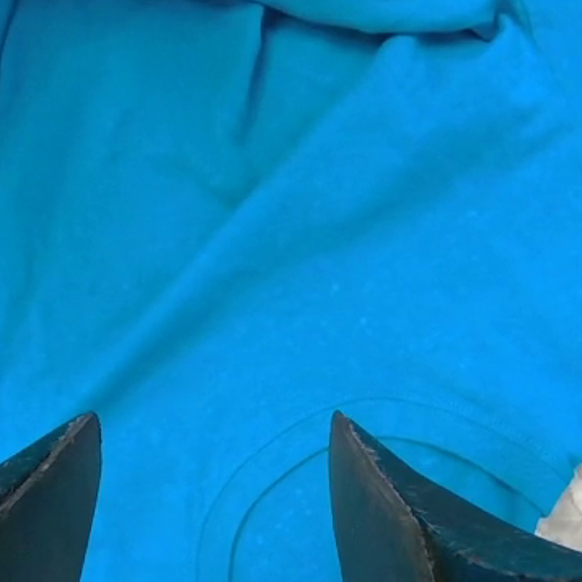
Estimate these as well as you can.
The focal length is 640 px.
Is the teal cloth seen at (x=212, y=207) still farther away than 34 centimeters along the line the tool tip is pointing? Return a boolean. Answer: false
